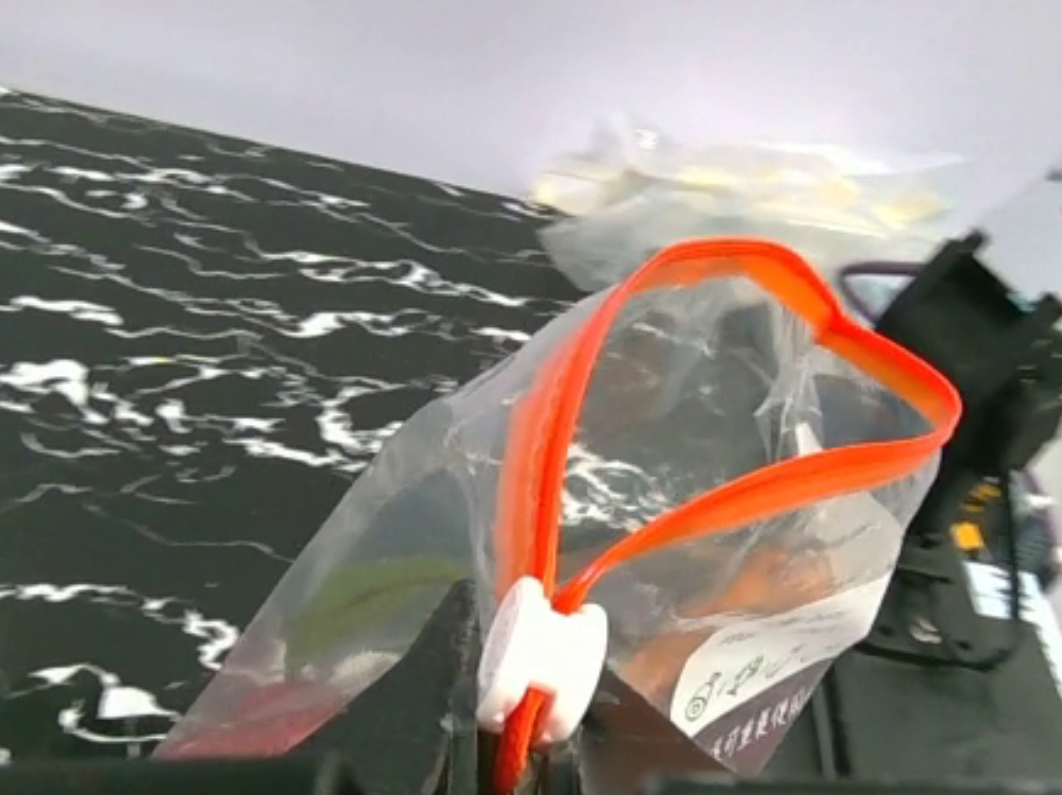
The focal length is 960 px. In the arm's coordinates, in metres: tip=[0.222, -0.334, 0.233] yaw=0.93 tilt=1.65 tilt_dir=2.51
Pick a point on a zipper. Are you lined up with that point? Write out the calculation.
Zipper: pixel (524, 475)
Spot straight below the gripper: (519, 619)
Gap right in the picture ≈ -0.006 m
Gap up in the picture ≈ -0.008 m (as if seen from straight overhead; perspective puts the point's pixel above the landing spot)
Picture right, in the arm's axes = (cos(yaw), sin(yaw)) = (cos(0.93), sin(0.93)) = (0.598, 0.802)
Picture up, in the arm's axes = (-sin(yaw), cos(yaw)) = (-0.802, 0.598)
Move = gap right · picture right + gap up · picture up = -0.006 · (0.598, 0.802) + (-0.008) · (-0.802, 0.598) = (0.003, -0.010) m
Goal = tip + move = (0.222, -0.334) + (0.003, -0.010) = (0.225, -0.344) m
Distance to move = √(0.003² + (-0.010)²) = 0.010 m
Lined up (within 0.02 m)? 0.010 < 0.02, so yes
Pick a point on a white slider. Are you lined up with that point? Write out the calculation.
White slider: pixel (542, 659)
Spot straight below the gripper: (519, 619)
Gap right in the picture ≈ -0.006 m (as if seen from straight overhead; perspective puts the point's pixel right of the landing spot)
Gap up in the picture ≈ -0.039 m
Picture right, in the arm's axes = (cos(yaw), sin(yaw)) = (cos(0.93), sin(0.93)) = (0.598, 0.802)
Picture up, in the arm's axes = (-sin(yaw), cos(yaw)) = (-0.802, 0.598)
Move = gap right · picture right + gap up · picture up = -0.006 · (0.598, 0.802) + (-0.039) · (-0.802, 0.598) = (0.028, -0.028) m
Goal = tip + move = (0.222, -0.334) + (0.028, -0.028) = (0.250, -0.362) m
Distance to move = √(0.028² + (-0.028)²) = 0.040 m
Lined up (within 0.02 m)? 0.040 ≥ 0.02, so no
